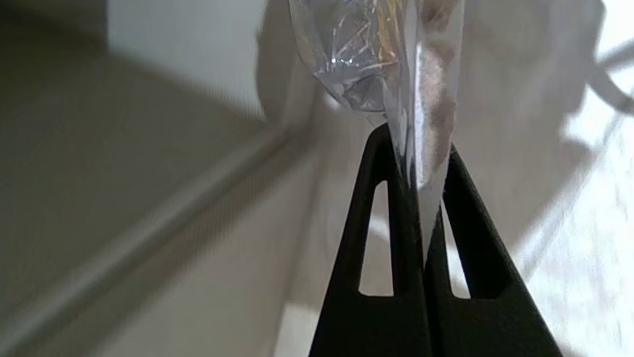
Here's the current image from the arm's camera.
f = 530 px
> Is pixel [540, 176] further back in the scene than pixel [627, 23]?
yes
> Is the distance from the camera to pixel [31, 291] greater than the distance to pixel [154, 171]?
no
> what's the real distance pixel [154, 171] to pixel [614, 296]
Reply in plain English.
Going straight from pixel [154, 171] to pixel [614, 296] covers 233 mm.
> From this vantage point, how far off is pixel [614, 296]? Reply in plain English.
The camera sees pixel [614, 296] at a depth of 262 mm.
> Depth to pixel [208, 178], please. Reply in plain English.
Pixel [208, 178] appears at a camera distance of 220 mm.
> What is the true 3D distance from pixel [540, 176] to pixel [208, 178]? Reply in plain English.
The 3D distance between pixel [540, 176] and pixel [208, 178] comes to 156 mm.
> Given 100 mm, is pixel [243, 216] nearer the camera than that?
no
